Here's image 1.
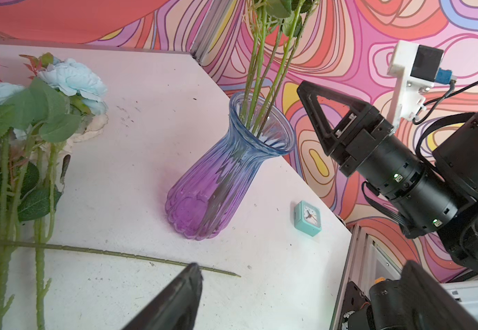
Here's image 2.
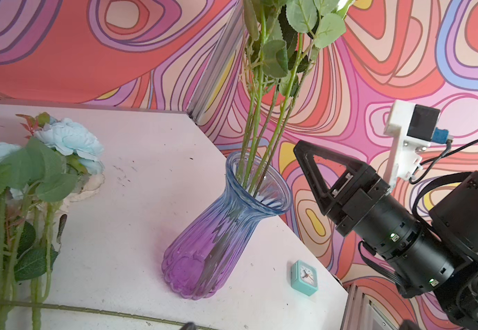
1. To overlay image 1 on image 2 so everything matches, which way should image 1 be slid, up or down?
Down
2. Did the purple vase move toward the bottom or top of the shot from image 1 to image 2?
Bottom
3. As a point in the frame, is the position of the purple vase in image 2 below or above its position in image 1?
Below
